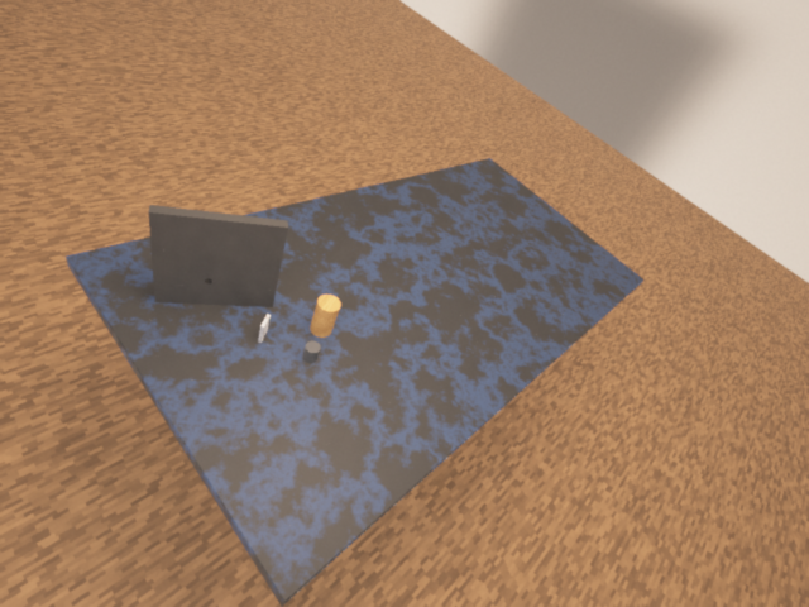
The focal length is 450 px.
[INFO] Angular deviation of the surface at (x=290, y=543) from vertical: 90°
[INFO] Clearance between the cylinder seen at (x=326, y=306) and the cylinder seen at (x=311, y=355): 42 millimetres
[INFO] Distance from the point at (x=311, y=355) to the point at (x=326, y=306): 101 millimetres
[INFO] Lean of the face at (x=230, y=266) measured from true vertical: 0°
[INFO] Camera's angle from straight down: 47°
